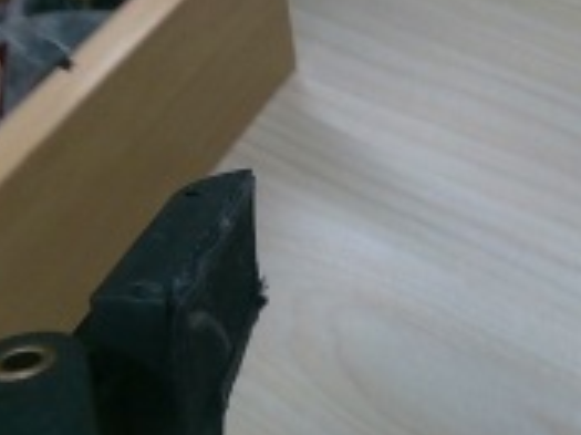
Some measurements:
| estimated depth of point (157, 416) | 74mm |
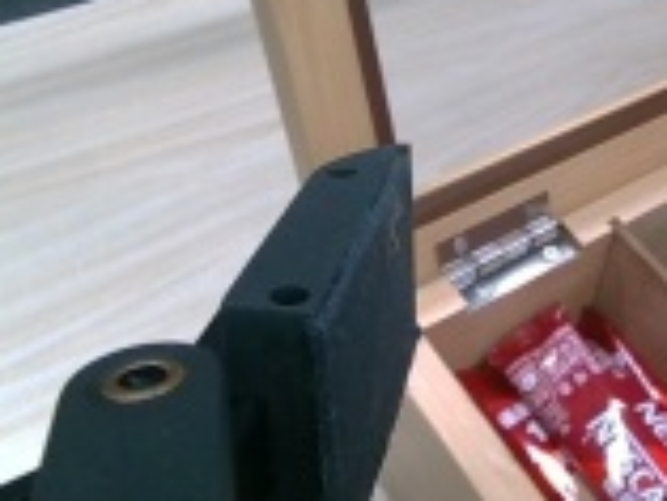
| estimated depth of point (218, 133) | 393mm |
